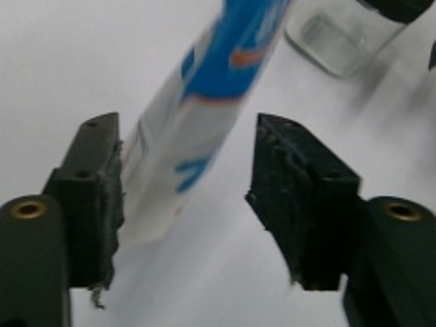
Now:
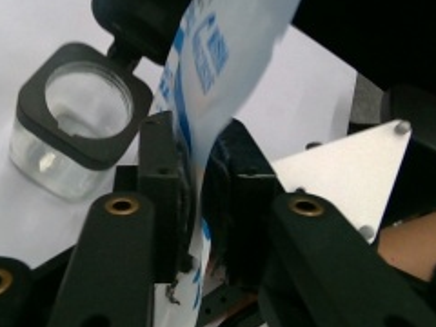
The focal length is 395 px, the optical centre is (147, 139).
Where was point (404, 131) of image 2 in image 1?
out of view
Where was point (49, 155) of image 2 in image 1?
[349, 11]
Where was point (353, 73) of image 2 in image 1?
out of view
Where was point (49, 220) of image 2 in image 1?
[320, 86]
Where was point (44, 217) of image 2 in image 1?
[316, 82]
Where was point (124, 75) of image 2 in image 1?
out of view
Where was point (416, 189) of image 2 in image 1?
out of view
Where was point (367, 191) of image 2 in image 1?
out of view
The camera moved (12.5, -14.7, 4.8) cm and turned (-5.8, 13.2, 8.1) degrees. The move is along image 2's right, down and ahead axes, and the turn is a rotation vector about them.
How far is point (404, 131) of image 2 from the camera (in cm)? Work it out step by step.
In image 1: out of view, so can't triangulate
Depth by eye ≈ 17.6 cm
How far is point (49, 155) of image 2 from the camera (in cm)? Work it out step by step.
In image 1: (349, 11)
Lens distortion: small
With the camera's turn undone = (349, 11) rotated by (5.8, -13.2, -8.1) degrees = (229, -43)
Parallax in y = -43 - 155 = -198 px
Pixels from centre = -43 - 139 = -182 px
Depth = (focal length * move down - pixels from centre * move ahead) / parallax = (395 * (-14.7) - (-182) * 4.8) / (-198) = (-5806.5 - (-873.6)) / (-198) = -4932.9 / (-198) = 24.9 cm
